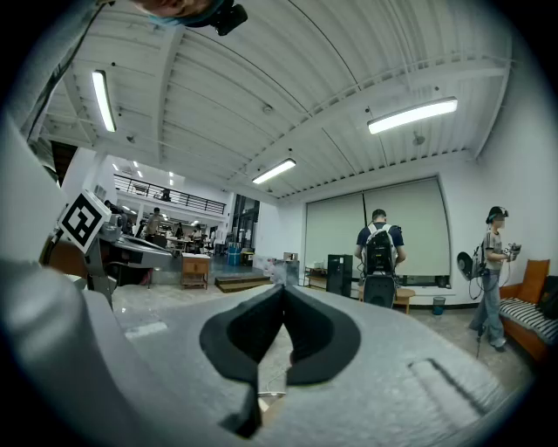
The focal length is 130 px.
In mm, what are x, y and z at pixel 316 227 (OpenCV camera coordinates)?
(1025, 227, 3905)

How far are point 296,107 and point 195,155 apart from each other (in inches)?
96.16

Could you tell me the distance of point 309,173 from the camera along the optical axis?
123.62 inches

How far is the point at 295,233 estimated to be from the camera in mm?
4187

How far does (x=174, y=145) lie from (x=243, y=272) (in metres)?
3.917

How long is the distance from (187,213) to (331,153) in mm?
8364

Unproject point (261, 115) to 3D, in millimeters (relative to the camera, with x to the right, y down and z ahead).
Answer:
(-311, -1541, 1641)

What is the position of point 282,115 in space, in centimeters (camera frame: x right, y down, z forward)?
(1.1, -151.1, 162.1)

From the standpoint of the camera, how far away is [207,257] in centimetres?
285.9

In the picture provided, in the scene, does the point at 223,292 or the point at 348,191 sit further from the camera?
the point at 348,191

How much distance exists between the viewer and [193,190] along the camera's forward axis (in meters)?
7.191

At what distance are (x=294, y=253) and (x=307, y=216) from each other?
4.072 ft

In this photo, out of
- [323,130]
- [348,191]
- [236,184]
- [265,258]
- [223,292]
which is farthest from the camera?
[265,258]

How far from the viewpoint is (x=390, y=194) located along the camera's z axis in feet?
8.375

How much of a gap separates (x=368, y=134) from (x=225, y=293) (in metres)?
4.217

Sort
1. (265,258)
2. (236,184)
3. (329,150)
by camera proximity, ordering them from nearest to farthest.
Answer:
1. (329,150)
2. (236,184)
3. (265,258)

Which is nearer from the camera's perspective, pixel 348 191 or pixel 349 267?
pixel 349 267

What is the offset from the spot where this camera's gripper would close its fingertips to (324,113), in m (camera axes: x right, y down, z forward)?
(0.579, -1.488, 1.334)

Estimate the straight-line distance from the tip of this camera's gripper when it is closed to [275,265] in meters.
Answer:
3.900

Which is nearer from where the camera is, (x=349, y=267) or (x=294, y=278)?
(x=349, y=267)

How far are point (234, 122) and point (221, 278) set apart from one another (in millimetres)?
3536

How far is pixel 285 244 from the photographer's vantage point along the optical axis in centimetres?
439.4

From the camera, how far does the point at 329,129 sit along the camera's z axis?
5.855ft

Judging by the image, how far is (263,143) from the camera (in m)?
2.232

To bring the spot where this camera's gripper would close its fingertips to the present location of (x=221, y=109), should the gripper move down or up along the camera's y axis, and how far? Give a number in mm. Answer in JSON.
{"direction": "up", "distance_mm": 1674}

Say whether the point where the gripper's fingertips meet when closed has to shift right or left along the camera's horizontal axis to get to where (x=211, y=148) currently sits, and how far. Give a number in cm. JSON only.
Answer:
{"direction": "left", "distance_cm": 146.5}

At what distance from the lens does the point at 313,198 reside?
12.931 feet
